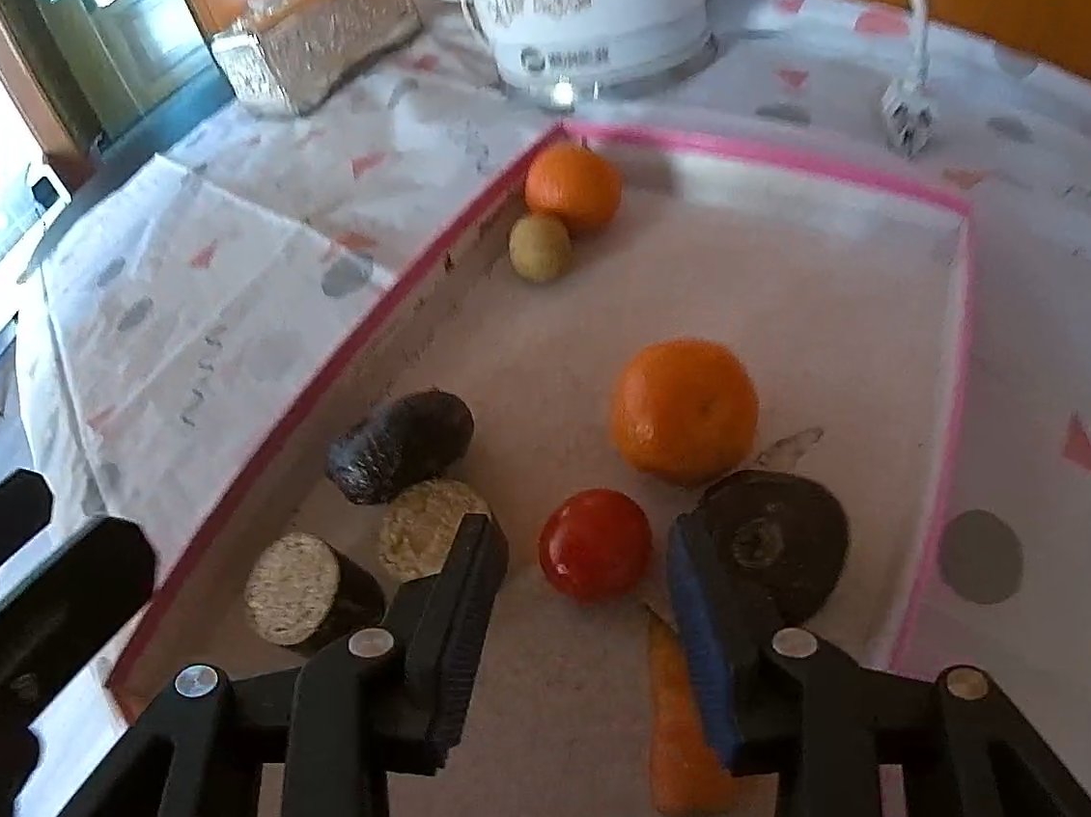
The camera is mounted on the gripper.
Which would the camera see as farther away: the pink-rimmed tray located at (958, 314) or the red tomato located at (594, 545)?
the pink-rimmed tray
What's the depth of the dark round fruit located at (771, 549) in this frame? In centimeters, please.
13.0 centimeters
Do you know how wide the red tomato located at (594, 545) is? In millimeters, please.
29 millimeters
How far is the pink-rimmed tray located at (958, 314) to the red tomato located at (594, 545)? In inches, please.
5.4 inches
